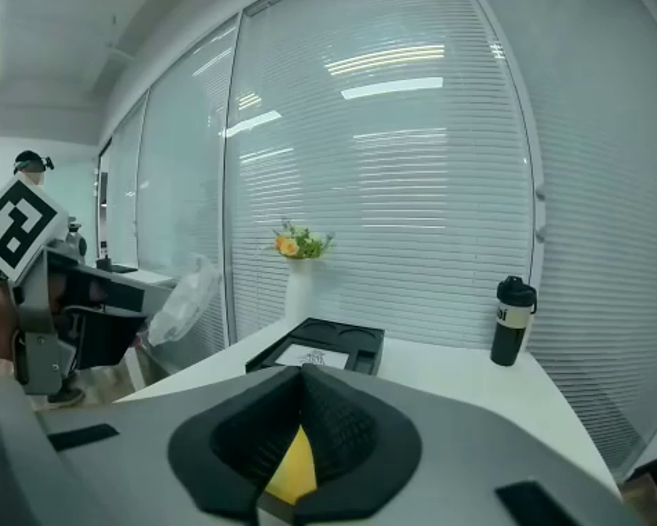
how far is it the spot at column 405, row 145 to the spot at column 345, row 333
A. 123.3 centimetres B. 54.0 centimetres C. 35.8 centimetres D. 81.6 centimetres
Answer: B
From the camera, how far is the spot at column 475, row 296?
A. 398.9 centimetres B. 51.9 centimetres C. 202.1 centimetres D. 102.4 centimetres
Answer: B
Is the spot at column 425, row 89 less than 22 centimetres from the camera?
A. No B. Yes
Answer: A
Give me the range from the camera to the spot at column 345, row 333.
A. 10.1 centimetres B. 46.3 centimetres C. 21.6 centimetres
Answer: B
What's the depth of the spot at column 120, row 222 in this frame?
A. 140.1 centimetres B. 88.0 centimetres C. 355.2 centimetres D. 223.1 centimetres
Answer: A
